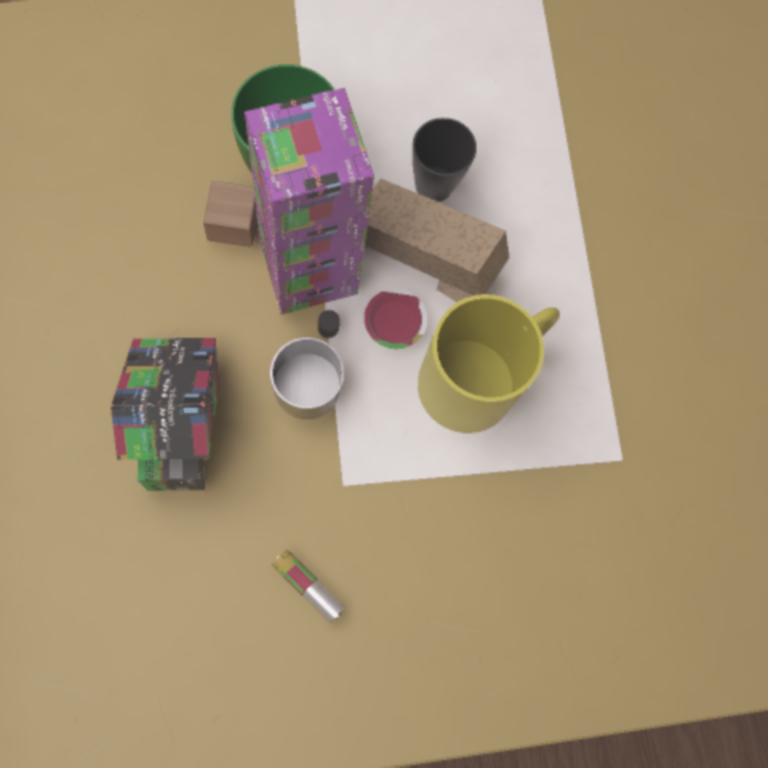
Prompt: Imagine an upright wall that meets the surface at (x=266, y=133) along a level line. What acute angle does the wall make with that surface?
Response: 90 degrees

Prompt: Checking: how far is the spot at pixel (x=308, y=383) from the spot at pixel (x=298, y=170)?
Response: 23.1 cm

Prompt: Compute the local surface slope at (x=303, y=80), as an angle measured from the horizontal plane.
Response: 87 degrees

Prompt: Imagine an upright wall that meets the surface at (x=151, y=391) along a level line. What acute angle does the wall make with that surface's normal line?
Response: 46 degrees

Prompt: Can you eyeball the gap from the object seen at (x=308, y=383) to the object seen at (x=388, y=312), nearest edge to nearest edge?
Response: 3.9 cm

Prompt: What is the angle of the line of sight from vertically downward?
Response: 16 degrees

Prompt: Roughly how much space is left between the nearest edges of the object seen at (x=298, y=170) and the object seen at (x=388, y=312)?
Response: 1.3 cm

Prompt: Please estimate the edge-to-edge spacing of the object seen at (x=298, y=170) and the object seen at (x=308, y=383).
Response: 3.9 cm

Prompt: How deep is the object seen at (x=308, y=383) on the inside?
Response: 3.8 cm

